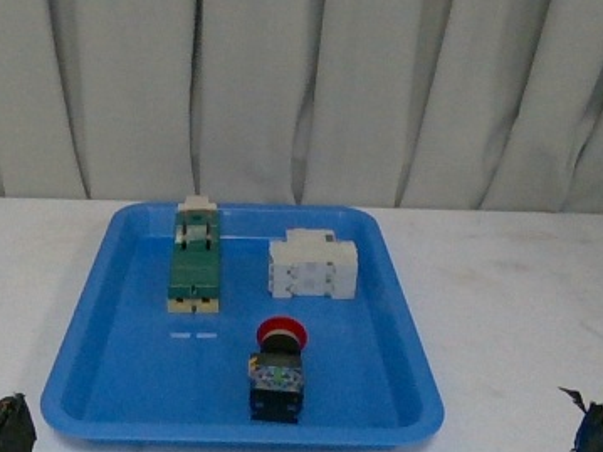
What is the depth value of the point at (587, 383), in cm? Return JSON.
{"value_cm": 52.8}
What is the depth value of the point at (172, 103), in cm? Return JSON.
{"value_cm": 67.8}
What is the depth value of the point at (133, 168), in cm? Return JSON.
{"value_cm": 71.1}
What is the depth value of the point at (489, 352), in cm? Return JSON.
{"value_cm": 55.5}
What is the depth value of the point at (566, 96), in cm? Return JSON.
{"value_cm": 70.3}
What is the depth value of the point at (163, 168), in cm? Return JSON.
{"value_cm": 71.4}
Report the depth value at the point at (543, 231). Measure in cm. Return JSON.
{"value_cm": 74.7}
